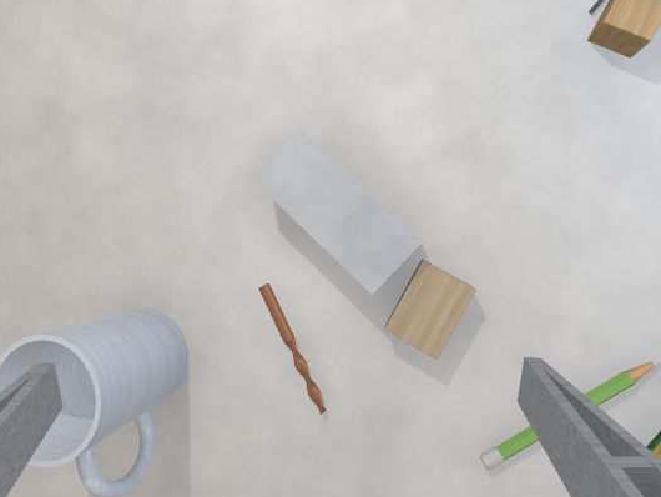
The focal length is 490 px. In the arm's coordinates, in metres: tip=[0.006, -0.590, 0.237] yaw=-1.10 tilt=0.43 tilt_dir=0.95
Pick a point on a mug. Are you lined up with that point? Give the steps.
Mug: at (124, 385)
Spot straight below the gripper: (372, 286)
Gap right in the picture ≈ -0.134 m
Gap up in the picture ≈ -0.049 m
Picture right, in the arm's axes = (cos(yaw), sin(yaw)) = (cos(-1.10), sin(-1.10)) = (0.454, -0.891)
Picture up, in the arm's axes = (-sin(yaw), cos(yaw)) = (0.891, 0.454)
Move = gap right * picture right + gap up * picture up = -0.134 * (0.454, -0.891) + (-0.049) * (0.891, 0.454) = (-0.104, 0.097) m
Goal = tip + move = (0.006, -0.590) + (-0.104, 0.097) = (-0.098, -0.493) m
Distance to move = sqrt((-0.104)^2 + 0.097^2) = 0.142 m
Lined up (within 0.02 m)? 0.142 >= 0.02, so no
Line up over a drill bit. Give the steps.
Drill bit: at (291, 344)
Spot straight below the gripper: (372, 286)
Gap right in the picture ≈ -0.056 m
Gap up in the picture ≈ -0.039 m
Picture right, in the arm's axes = (cos(yaw), sin(yaw)) = (cos(-1.10), sin(-1.10)) = (0.454, -0.891)
Picture up, in the arm's axes = (-sin(yaw), cos(yaw)) = (0.891, 0.454)
Move = gap right * picture right + gap up * picture up = -0.056 * (0.454, -0.891) + (-0.039) * (0.891, 0.454) = (-0.060, 0.032) m
Goal = tip + move = (0.006, -0.590) + (-0.060, 0.032) = (-0.054, -0.558) m
Distance to move = sqrt((-0.060)^2 + 0.032^2) = 0.068 m
Already lined up (within 0.02 m)? 0.068 >= 0.02, so no
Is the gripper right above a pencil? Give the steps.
Pencil: at (595, 393)
Spot straight below the gripper: (372, 286)
Gap right in the picture ≈ 0.132 m
Gap up in the picture ≈ -0.063 m
Picture right, in the arm's axes = (cos(yaw), sin(yaw)) = (cos(-1.10), sin(-1.10)) = (0.454, -0.891)
Picture up, in the arm's axes = (-sin(yaw), cos(yaw)) = (0.891, 0.454)
Move = gap right * picture right + gap up * picture up = 0.132 * (0.454, -0.891) + (-0.063) * (0.891, 0.454) = (0.004, -0.146) m
Goal = tip + move = (0.006, -0.590) + (0.004, -0.146) = (0.010, -0.736) m
Distance to move = sqrt(0.004^2 + (-0.146)^2) = 0.146 m
Lined up (within 0.02 m)? 0.146 >= 0.02, so no
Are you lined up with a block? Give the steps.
Block: at (429, 309)
Spot straight below the gripper: (372, 286)
Gap right in the picture ≈ 0.036 m
Gap up in the picture ≈ -0.011 m
Picture right, in the arm's axes = (cos(yaw), sin(yaw)) = (cos(-1.10), sin(-1.10)) = (0.454, -0.891)
Picture up, in the arm's axes = (-sin(yaw), cos(yaw)) = (0.891, 0.454)
Move = gap right * picture right + gap up * picture up = 0.036 * (0.454, -0.891) + (-0.011) * (0.891, 0.454) = (0.007, -0.037) m
Goal = tip + move = (0.006, -0.590) + (0.007, -0.037) = (0.013, -0.627) m
Distance to move = sqrt(0.007^2 + (-0.037)^2) = 0.038 m
Lined up (within 0.02 m)? 0.038 >= 0.02, so no
